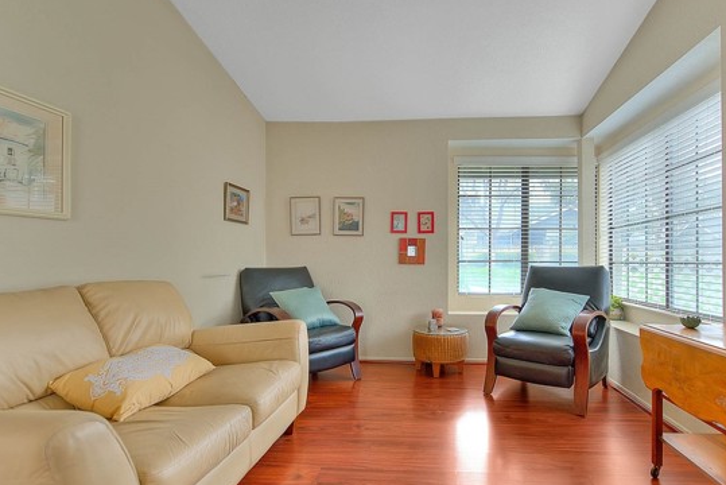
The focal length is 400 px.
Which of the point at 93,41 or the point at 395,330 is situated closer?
the point at 93,41

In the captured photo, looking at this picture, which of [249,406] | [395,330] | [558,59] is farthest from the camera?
[395,330]

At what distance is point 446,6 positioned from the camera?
2.74 m

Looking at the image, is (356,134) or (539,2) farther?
(356,134)

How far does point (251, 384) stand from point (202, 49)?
2509mm

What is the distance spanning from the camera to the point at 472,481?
1961 millimetres

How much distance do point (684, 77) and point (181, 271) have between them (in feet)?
11.8

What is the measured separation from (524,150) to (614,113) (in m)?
1.05

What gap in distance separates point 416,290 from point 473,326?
2.15 ft

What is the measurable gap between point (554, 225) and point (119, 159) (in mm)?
4018

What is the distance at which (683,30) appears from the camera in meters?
2.45

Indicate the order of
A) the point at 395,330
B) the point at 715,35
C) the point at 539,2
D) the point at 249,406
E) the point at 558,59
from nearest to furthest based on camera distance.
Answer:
the point at 249,406, the point at 715,35, the point at 539,2, the point at 558,59, the point at 395,330

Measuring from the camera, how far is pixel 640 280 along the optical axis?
3.50 meters

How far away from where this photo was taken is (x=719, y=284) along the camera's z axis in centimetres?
255

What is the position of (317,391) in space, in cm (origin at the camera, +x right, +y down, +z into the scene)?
(-37, 119, 321)

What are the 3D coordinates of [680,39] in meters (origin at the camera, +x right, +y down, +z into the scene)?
(1.88, -1.20, 2.48)

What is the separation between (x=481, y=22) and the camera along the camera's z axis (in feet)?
9.45

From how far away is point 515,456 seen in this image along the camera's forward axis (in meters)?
2.22

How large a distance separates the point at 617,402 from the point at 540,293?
924 mm

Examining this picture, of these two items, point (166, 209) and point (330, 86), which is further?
point (330, 86)

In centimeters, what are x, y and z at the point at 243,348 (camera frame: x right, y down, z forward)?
(-70, 61, 230)

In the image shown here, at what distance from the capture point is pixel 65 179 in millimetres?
1791

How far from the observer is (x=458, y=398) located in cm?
311
